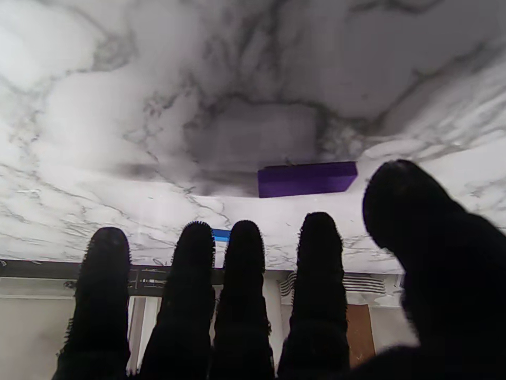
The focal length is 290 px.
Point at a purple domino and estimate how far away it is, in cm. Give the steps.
Pixel: (305, 178)
Edge pixels: (258, 182), (357, 175)
Size in pixels = sqrt((357 - 258)^2 + (182 - 175)^2) = 99 px
Physical size: about 4.4 cm
Depth = focal length * physical size / size in pixels = 290 * 4.4 / 99 = 12.9 cm
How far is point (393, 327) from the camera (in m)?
0.639
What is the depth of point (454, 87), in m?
0.083
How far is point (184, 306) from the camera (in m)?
0.103
